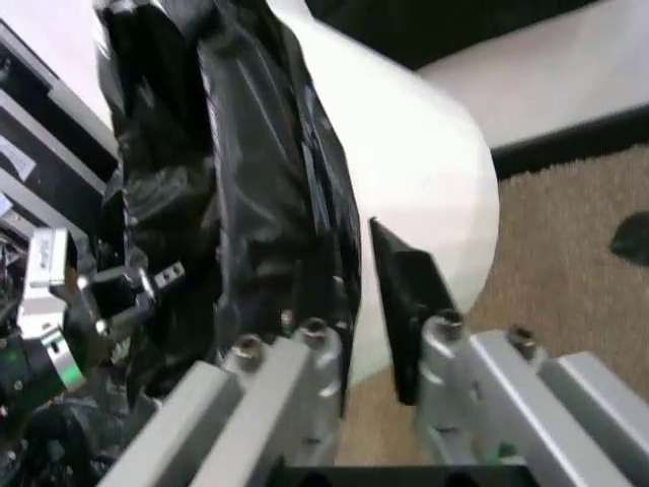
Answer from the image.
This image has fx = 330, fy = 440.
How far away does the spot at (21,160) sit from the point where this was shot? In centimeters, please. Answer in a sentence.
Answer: From the lens, the spot at (21,160) is about 99.1 centimetres away.
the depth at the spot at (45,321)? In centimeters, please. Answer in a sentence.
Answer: The image puts the spot at (45,321) at a depth of 25.5 centimetres.
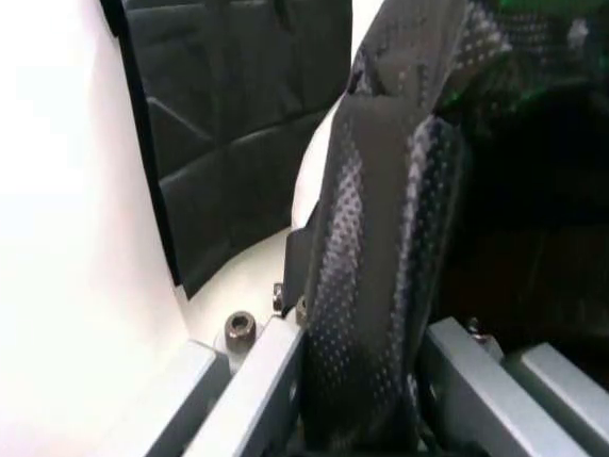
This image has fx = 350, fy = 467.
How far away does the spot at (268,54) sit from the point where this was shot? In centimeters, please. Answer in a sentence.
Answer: From the lens, the spot at (268,54) is about 41.5 centimetres away.
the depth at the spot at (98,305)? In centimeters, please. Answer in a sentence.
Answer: The image puts the spot at (98,305) at a depth of 37.8 centimetres.
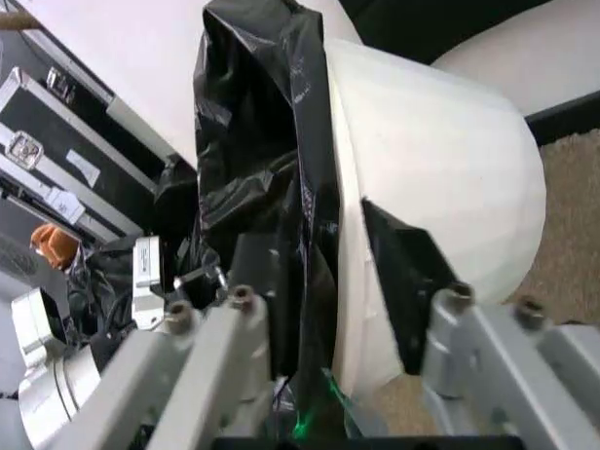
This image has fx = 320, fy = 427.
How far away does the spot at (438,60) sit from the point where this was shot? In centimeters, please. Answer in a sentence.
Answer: From the lens, the spot at (438,60) is about 48.4 centimetres away.
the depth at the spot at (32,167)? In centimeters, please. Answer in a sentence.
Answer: The image puts the spot at (32,167) at a depth of 100.0 centimetres.
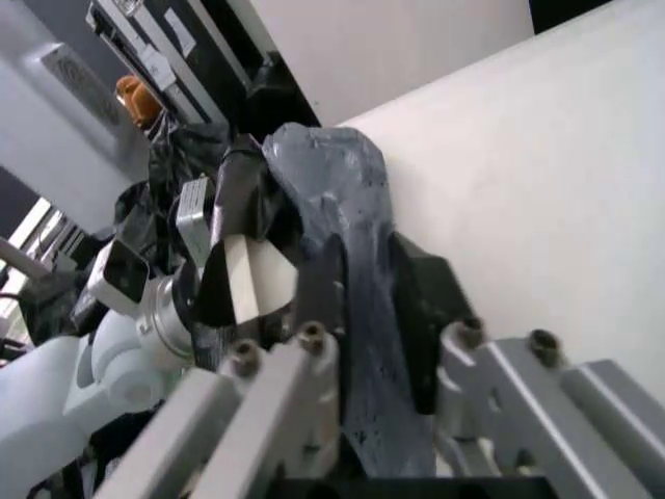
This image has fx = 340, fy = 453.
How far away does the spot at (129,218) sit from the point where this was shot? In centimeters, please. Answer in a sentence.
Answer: From the lens, the spot at (129,218) is about 105.1 centimetres away.
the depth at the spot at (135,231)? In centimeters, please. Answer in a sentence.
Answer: The image puts the spot at (135,231) at a depth of 102.4 centimetres.
